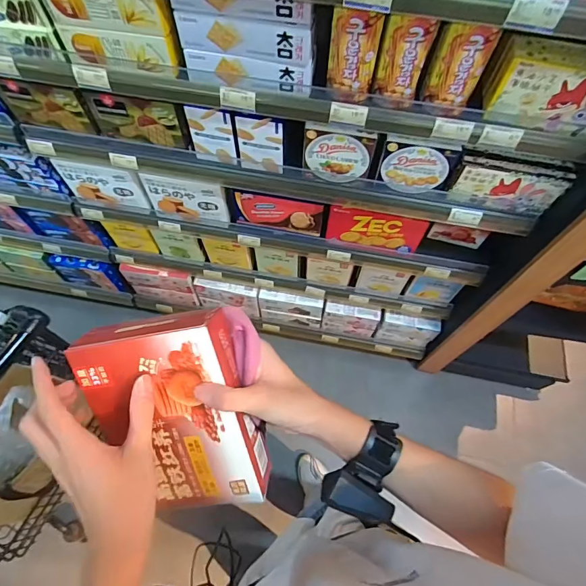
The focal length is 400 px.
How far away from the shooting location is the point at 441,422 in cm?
162.4

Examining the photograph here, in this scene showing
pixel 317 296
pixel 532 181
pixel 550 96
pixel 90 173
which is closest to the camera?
pixel 550 96

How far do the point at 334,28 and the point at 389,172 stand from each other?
301mm

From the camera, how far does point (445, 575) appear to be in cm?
33.2

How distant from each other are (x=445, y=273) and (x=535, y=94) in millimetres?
529

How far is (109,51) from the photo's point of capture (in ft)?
2.293

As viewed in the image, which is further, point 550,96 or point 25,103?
point 25,103

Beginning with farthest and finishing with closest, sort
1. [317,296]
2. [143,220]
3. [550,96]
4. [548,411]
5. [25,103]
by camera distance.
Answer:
[548,411] → [317,296] → [143,220] → [25,103] → [550,96]

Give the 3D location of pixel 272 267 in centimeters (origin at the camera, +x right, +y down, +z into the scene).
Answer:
(-6.7, -8.2, 129.2)

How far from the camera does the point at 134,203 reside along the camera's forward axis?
111.0 centimetres

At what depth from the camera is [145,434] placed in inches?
13.90

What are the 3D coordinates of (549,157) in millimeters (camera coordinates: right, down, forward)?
(492, -260, 764)

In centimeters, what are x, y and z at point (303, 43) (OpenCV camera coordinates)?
(1.7, -39.7, 63.3)

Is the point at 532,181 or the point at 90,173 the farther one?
the point at 90,173

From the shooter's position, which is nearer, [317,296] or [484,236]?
[484,236]

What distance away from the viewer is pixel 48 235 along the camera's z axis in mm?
1368

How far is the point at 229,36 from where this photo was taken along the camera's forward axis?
0.642 m

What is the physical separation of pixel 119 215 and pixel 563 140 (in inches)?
43.38

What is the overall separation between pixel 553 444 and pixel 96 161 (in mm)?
1838

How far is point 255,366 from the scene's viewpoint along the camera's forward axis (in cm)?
38.7

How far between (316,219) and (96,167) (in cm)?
56.7

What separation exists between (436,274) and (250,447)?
2.866 feet

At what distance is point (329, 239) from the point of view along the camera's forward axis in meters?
1.087
